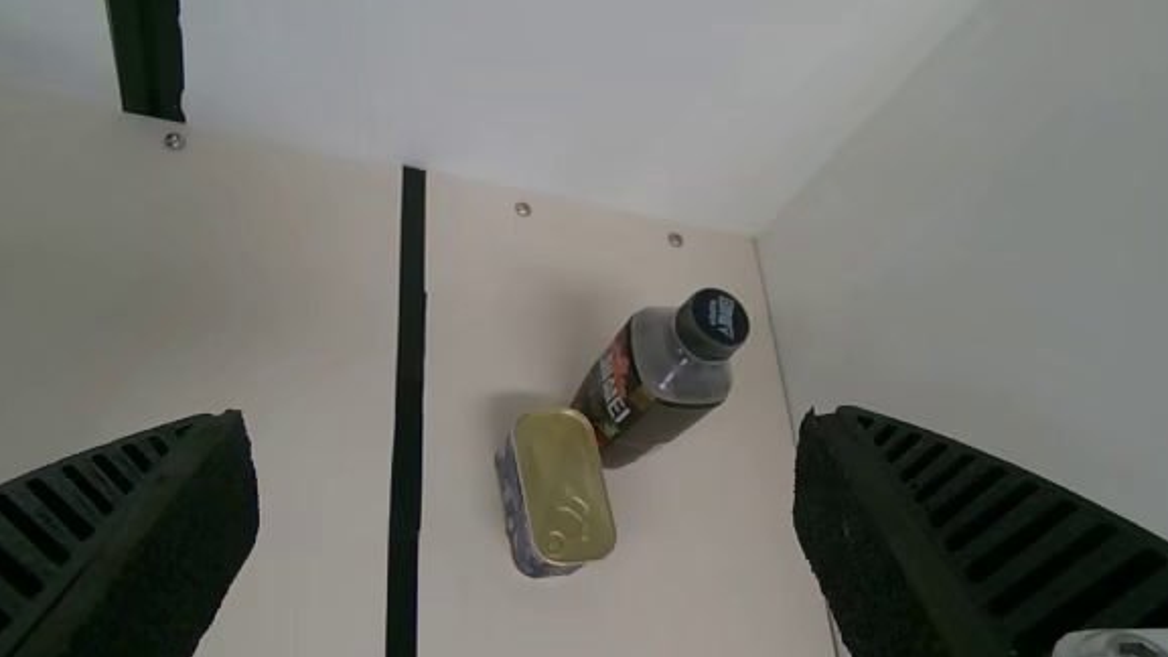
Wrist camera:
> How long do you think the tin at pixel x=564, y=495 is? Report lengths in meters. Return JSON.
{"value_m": 0.103}
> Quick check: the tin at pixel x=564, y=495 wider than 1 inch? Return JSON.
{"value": true}
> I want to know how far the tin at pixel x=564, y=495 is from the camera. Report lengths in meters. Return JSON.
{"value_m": 0.493}
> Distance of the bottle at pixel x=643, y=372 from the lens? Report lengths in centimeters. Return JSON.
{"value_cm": 46.8}
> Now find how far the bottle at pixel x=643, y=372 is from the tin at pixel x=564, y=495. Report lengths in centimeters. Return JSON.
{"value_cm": 9.3}
